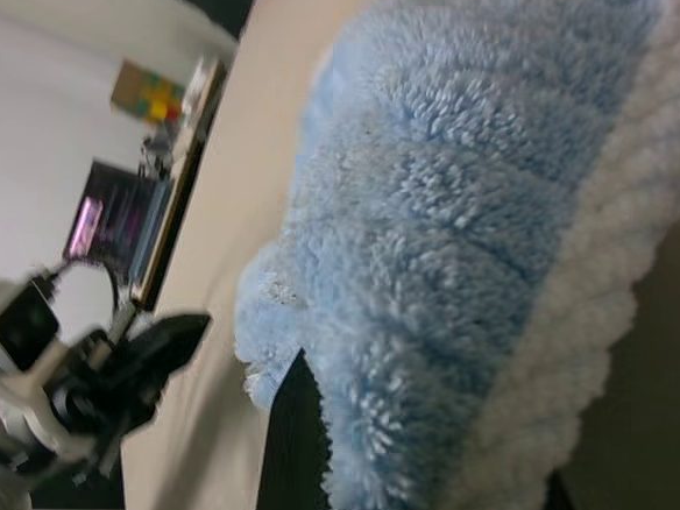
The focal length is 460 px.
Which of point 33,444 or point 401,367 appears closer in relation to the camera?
point 401,367

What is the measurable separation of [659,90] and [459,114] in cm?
2.8

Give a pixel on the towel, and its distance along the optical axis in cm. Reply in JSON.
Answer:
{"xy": [461, 203], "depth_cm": 5.6}

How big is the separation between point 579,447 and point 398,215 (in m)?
0.058

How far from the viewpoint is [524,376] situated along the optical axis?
5.5 centimetres

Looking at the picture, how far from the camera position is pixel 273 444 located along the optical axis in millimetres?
62

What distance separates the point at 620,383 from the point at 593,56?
5.5cm

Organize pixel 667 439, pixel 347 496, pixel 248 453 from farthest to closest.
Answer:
pixel 248 453 → pixel 667 439 → pixel 347 496

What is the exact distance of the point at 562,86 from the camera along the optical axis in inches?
2.39

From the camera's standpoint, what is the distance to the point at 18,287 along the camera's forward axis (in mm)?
242

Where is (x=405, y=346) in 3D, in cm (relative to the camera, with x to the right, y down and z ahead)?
(0.8, 1.1, 5.4)

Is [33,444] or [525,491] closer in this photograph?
[525,491]

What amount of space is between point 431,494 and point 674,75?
63 mm

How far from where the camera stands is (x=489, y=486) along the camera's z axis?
0.052 meters

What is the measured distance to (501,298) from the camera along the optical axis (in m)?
0.055

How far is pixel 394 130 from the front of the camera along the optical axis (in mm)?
63

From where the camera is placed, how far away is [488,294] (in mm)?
55

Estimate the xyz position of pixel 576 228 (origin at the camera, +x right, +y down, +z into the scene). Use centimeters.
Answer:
(3.0, -0.3, 5.9)
